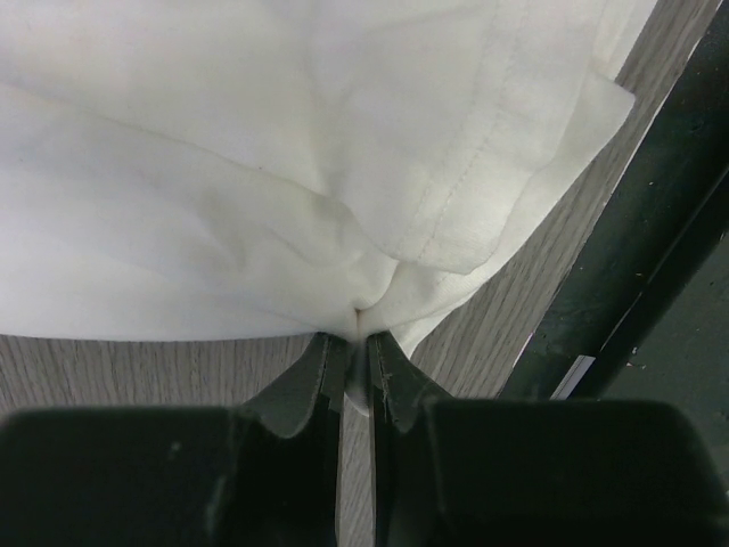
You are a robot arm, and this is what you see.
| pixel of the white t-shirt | (285, 171) |
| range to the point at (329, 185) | 107mm |
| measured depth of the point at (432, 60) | 87mm |
